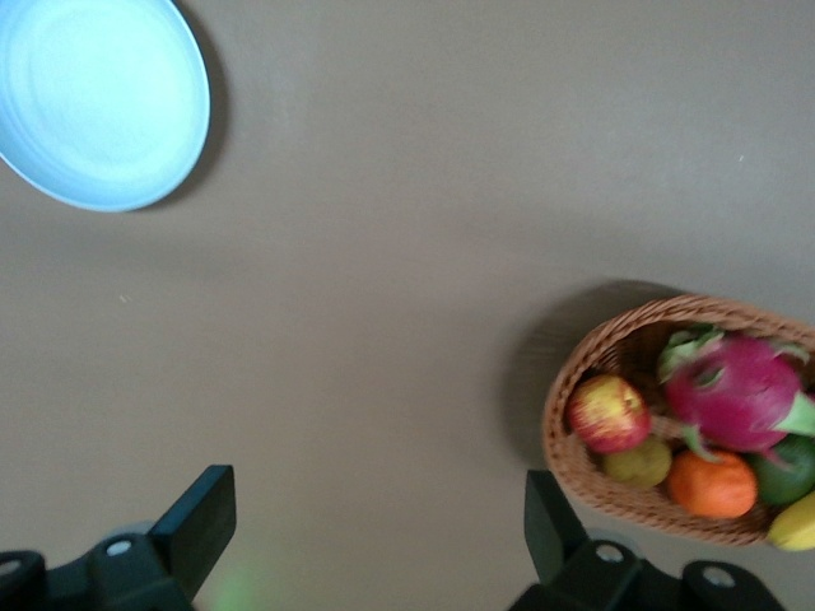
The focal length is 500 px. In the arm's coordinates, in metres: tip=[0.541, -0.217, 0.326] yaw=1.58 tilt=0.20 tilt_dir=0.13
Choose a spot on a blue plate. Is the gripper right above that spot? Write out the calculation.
Blue plate: pixel (106, 89)
Where the gripper would land: (392, 278)
Gap right in the image ~ -0.238 m
Gap up in the image ~ 0.172 m
Image right, in the arm's axes = (cos(yaw), sin(yaw)) = (cos(1.58), sin(1.58)) = (-0.009, 1.000)
Image up, in the arm's axes = (-sin(yaw), cos(yaw)) = (-1.000, -0.009)
Move = gap right * image right + gap up * image up = -0.238 * (-0.009, 1.000) + 0.172 * (-1.000, -0.009) = (-0.170, -0.240) m
Goal = tip + move = (0.541, -0.217) + (-0.170, -0.240) = (0.371, -0.457) m
Length of the move = sqrt((-0.170)**2 + (-0.240)**2) = 0.294 m
Lined up (within 0.02 m)? 0.294 >= 0.02, so no
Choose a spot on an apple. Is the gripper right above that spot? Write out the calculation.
Apple: pixel (606, 413)
Where the gripper would land: (392, 278)
Gap right in the image ~ 0.190 m
Gap up in the image ~ -0.110 m
Image right, in the arm's axes = (cos(yaw), sin(yaw)) = (cos(1.58), sin(1.58)) = (-0.009, 1.000)
Image up, in the arm's axes = (-sin(yaw), cos(yaw)) = (-1.000, -0.009)
Move = gap right * image right + gap up * image up = 0.190 * (-0.009, 1.000) + (-0.110) * (-1.000, -0.009) = (0.108, 0.191) m
Goal = tip + move = (0.541, -0.217) + (0.108, 0.191) = (0.649, -0.026) m
Length of the move = sqrt(0.108**2 + 0.191**2) = 0.219 m
Lined up (within 0.02 m)? 0.219 >= 0.02, so no
